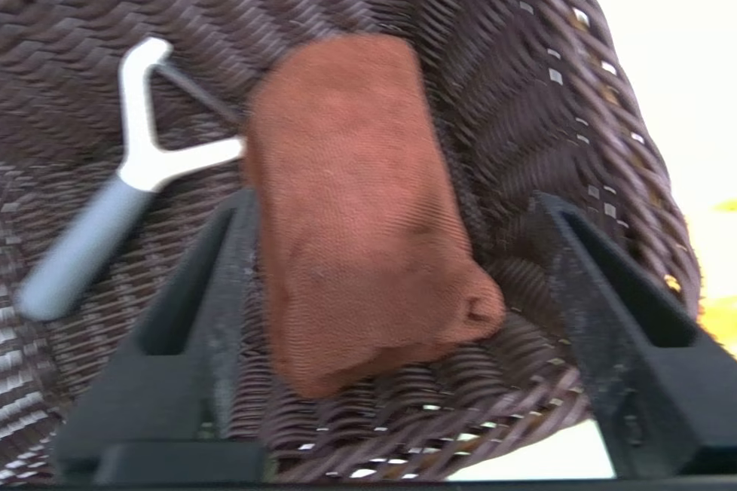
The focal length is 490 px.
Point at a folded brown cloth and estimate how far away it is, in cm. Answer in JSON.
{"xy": [350, 205], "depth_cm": 16.8}
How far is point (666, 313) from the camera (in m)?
0.089
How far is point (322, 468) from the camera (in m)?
0.139
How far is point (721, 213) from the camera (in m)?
0.229
